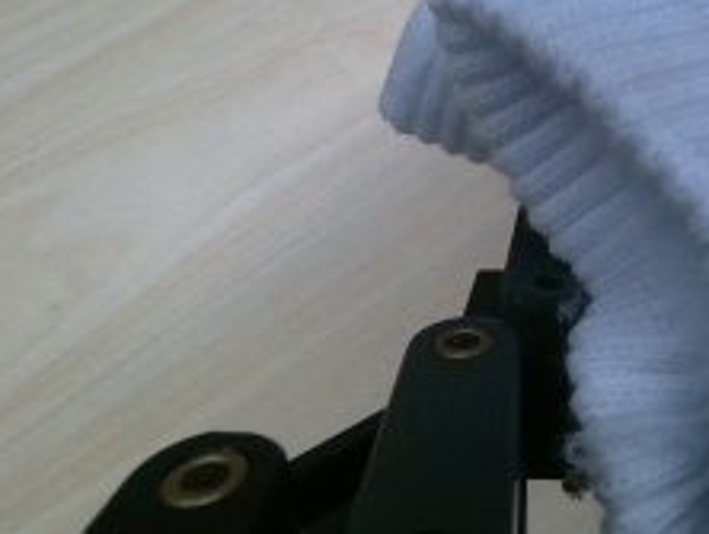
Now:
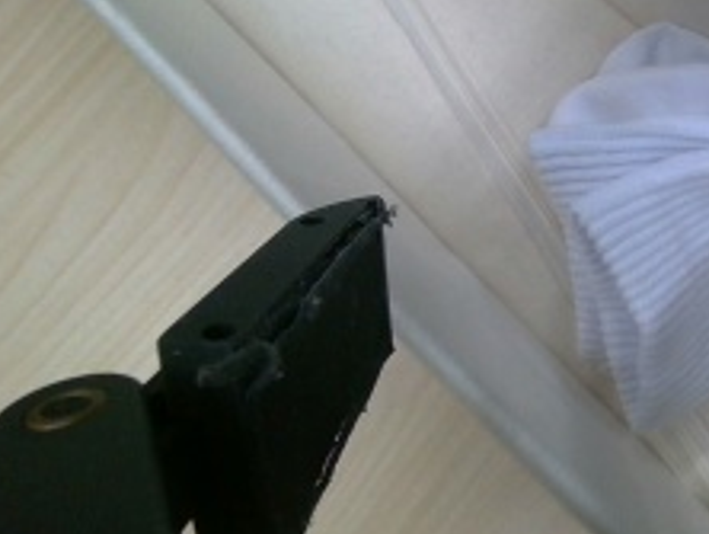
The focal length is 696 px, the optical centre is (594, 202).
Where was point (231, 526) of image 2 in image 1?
on the gripper
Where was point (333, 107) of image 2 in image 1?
out of view
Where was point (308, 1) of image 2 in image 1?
out of view
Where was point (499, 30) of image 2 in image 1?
out of view
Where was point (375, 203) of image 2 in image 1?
on the gripper
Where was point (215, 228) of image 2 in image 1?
out of view
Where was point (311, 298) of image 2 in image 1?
on the gripper
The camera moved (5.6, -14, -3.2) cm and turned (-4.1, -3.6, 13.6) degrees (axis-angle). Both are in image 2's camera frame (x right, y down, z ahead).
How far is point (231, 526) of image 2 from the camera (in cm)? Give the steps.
Match in image 1: it moves with the camera, so can't triangulate
Depth ≈ 6.8 cm
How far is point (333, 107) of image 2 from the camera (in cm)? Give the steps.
Match in image 1: out of view, so can't triangulate
Depth ≈ 24.1 cm
